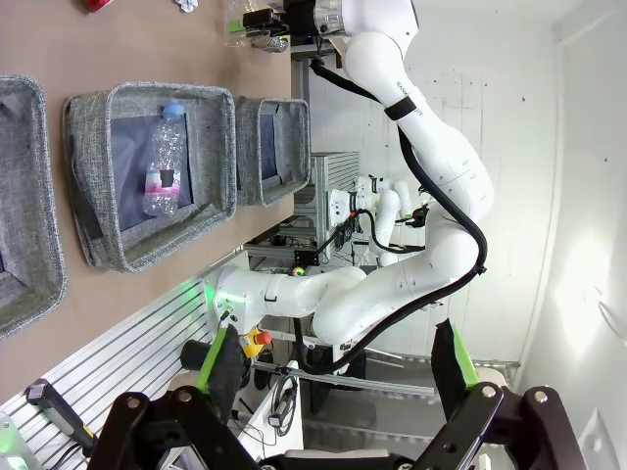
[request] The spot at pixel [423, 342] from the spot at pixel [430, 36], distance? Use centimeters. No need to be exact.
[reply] roughly 327 cm
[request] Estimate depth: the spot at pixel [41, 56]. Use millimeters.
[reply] roughly 275 mm
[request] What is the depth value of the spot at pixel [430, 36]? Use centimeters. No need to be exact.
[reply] roughly 307 cm
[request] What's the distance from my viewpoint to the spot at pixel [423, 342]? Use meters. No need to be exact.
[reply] roughly 3.75 m
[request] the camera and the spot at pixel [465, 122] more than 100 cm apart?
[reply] yes
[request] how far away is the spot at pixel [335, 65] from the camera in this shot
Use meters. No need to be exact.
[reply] roughly 3.35 m
